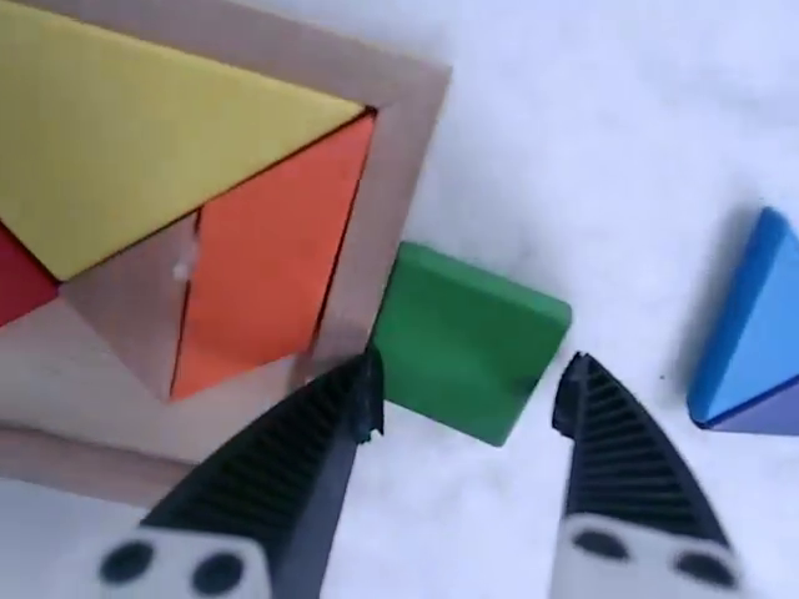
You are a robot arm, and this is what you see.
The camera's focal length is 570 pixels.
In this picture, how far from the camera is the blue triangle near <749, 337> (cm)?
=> 12.1 cm
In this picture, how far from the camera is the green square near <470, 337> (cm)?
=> 12.5 cm
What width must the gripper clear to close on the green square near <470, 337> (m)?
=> 0.039 m
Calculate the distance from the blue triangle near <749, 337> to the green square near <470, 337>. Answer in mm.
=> 59 mm
